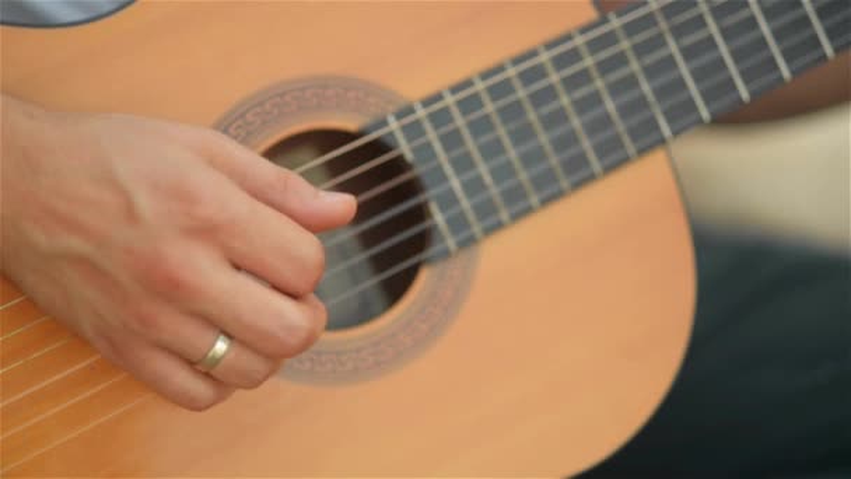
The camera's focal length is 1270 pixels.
How far would I have to move to get from the sound hole @ (361, 238) to the point at (17, 4) in a straight line? 0.180m.
need distance the point at (261, 67) to the point at (532, 168) 0.130m.
Where along the depth axis is the sound hole @ (361, 238), counting from the camera? 0.576m.
From where this photo was taken, how far away is the point at (17, 4)? 0.543m.
How far does the point at (532, 168) lie from the point of view of this shot? 0.576m.
How far does the point at (261, 67) lie from the point of view of this shot? 0.552m.
How far is the point at (552, 269) from where the picture was taken? 0.576m.
